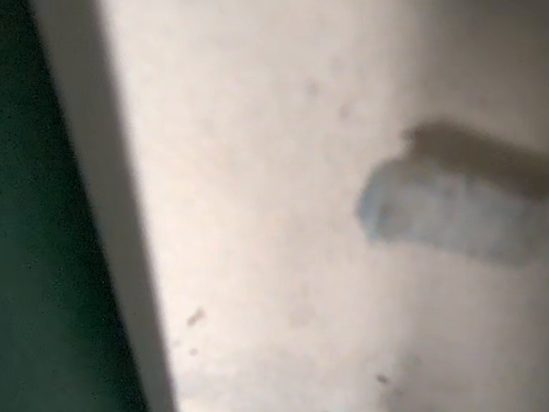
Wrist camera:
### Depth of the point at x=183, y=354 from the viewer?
Approx. 64 millimeters.

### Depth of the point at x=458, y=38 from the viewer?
Approx. 38 millimeters.

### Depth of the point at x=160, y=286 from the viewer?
Approx. 58 millimeters.

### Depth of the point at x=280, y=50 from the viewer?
Approx. 42 millimeters.

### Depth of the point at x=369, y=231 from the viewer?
Approx. 47 millimeters.

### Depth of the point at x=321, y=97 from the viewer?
Approx. 42 millimeters.

